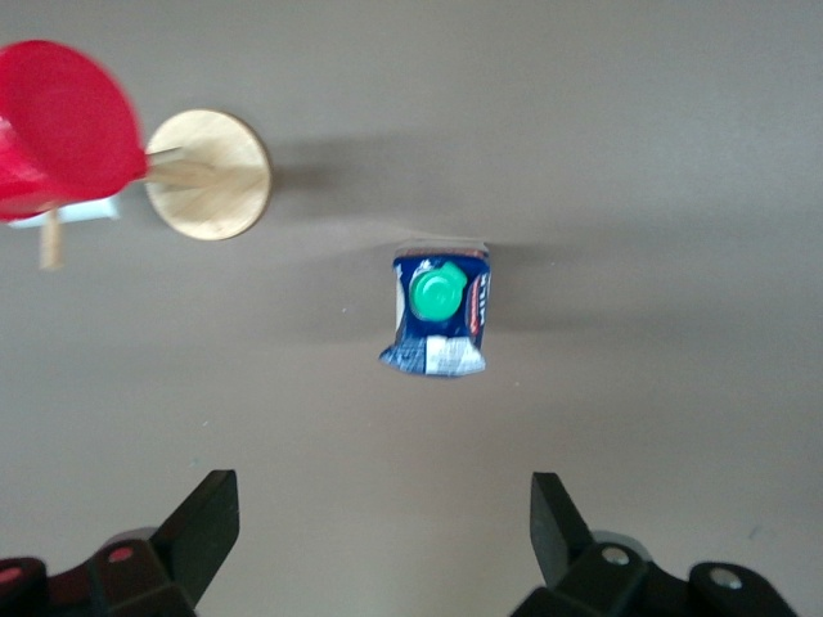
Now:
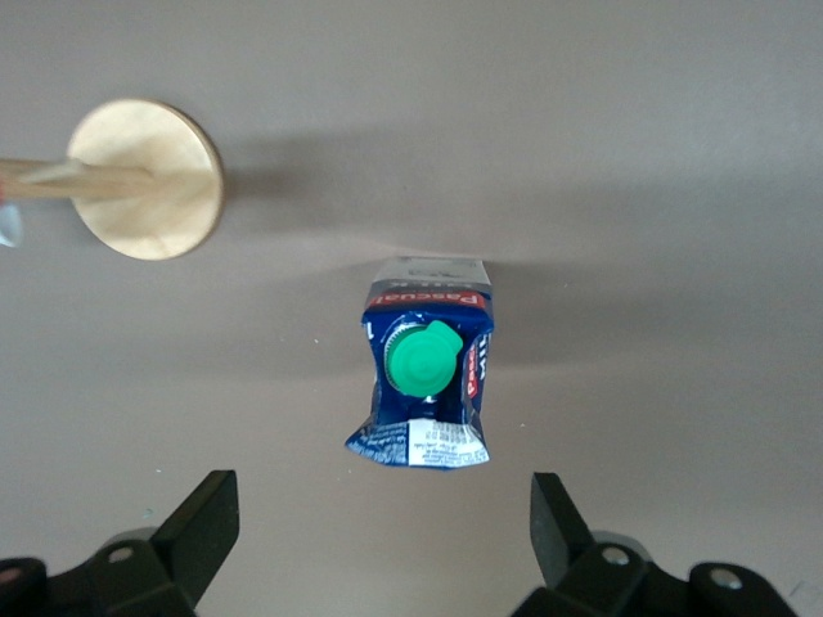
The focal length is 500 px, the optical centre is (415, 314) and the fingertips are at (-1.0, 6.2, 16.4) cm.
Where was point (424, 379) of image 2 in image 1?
[438, 307]
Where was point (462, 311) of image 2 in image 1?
[466, 259]
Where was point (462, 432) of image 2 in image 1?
[466, 346]
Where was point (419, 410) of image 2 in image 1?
[434, 331]
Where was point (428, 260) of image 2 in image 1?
[439, 241]
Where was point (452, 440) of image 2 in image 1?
[458, 352]
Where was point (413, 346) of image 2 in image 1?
[430, 282]
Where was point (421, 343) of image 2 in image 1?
[436, 280]
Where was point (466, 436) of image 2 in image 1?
[468, 348]
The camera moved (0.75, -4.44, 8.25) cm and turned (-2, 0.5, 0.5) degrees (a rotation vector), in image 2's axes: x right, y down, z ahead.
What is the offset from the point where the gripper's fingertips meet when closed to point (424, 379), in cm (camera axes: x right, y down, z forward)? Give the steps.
Match in image 1: (438, 307)
Lens distortion: small
Without the rotation = (438, 307) rotated by (2, -0.5, -0.5) degrees = (434, 289)
Disparity in y = 289 - 379 = -90 px
Pixels from centre = 289 - 314 = -25 px
Depth = (focal length * move down - pixels from centre * move ahead) / disparity = (500 * (-4.44) - (-25) * 8.25) / (-90) = (-2220 - (-206.25)) / (-90) = -2013.75 / (-90) = 22.4 cm
Right of the camera = (x - centre x) * depth / focal length = (424 - 415) * 22.4 / 500 = 0.4 cm
Down from the camera = (y - centre y) * depth / focal length = (379 - 314) * 22.4 / 500 = 2.9 cm
Offset = (right, down, depth) - fingertips = (0.4, 2.9, 22.4) - (-1.0, 6.2, 16.4) = (1.4, -3.3, 6.0) cm
Is that point where the fingertips would close? no
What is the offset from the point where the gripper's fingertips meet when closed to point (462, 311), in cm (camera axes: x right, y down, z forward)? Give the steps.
Match in image 1: (466, 259)
Lens distortion: small
Without the rotation = (466, 259) rotated by (2, -0.5, -0.5) degrees = (461, 241)
Disparity in y = 241 - 311 = -70 px
Pixels from centre = 241 - 314 = -73 px
Depth = (focal length * move down - pixels from centre * move ahead) / disparity = (500 * (-4.44) - (-73) * 8.25) / (-70) = (-2220 - (-602.25)) / (-70) = -1617.75 / (-70) = 23.1 cm
Right of the camera = (x - centre x) * depth / focal length = (462 - 415) * 23.1 / 500 = 2.2 cm
Down from the camera = (y - centre y) * depth / focal length = (311 - 314) * 23.1 / 500 = -0.1 cm
Offset = (right, down, depth) - fingertips = (2.2, -0.1, 23.1) - (-1.0, 6.2, 16.4) = (3.2, -6.3, 6.7) cm
Is that point where the fingertips would close? no
